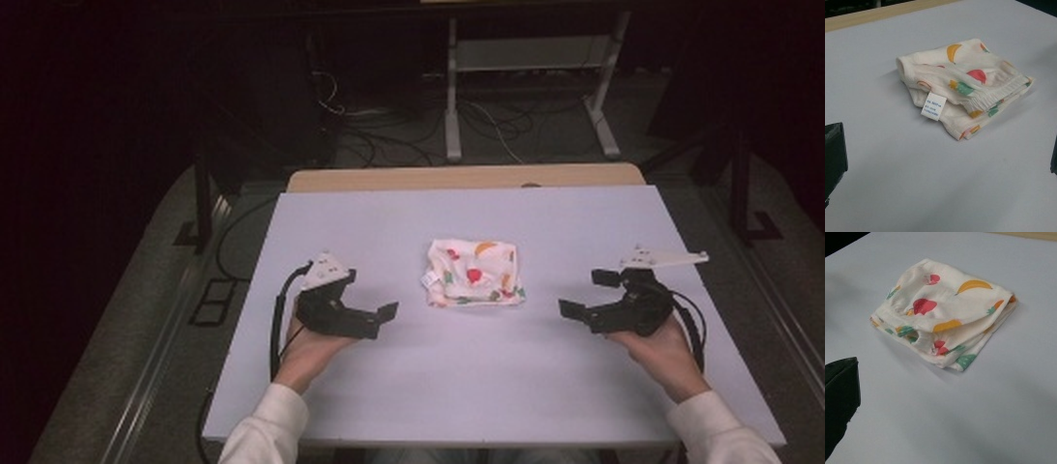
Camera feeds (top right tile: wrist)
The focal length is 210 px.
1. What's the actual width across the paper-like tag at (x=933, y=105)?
2.1 cm
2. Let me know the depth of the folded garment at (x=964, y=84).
23.2 cm
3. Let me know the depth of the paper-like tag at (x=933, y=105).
22.9 cm
